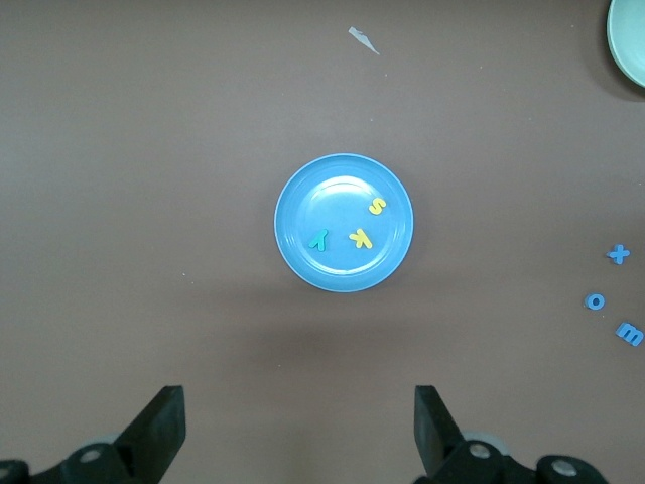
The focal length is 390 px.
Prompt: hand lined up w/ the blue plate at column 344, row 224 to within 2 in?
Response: nope

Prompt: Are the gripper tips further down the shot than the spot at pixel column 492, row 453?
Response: nope

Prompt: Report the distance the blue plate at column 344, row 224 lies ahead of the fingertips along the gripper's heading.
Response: 415 mm

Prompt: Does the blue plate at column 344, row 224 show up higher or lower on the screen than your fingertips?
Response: higher

